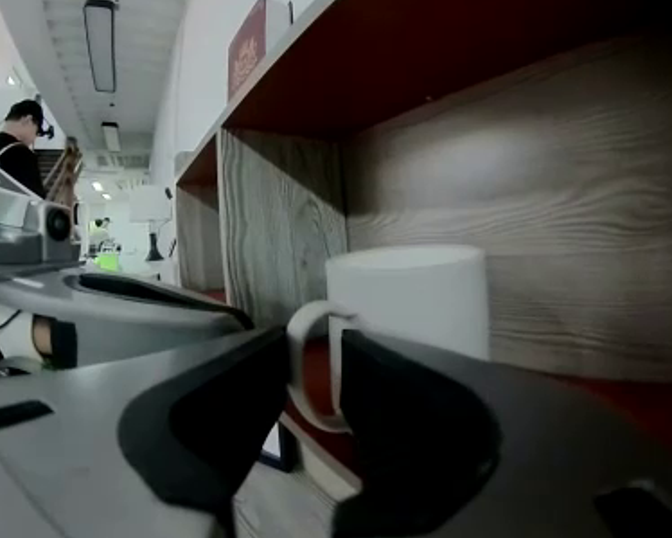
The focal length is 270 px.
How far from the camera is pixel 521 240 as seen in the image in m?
0.160

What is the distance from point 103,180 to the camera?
3.076m

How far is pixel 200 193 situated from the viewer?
1.509ft

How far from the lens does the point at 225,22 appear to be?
51.9cm

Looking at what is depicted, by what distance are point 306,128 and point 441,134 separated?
11.9 centimetres

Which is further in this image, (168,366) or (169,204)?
(169,204)

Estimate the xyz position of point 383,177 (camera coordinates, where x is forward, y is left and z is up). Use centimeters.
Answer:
(23.9, -4.5, 8.3)

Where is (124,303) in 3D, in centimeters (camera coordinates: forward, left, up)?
(9.0, 8.0, -1.7)

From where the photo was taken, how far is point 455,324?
0.409ft

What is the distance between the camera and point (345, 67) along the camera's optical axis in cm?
12.6

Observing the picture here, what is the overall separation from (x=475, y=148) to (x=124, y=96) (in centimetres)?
376.2

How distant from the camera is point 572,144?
0.397 feet

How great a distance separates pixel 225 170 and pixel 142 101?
3.684m

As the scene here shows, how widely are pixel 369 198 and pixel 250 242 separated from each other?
0.120 metres

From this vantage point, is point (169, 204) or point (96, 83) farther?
point (96, 83)

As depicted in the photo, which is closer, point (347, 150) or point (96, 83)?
point (347, 150)

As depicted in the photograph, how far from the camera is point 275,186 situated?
0.233 meters
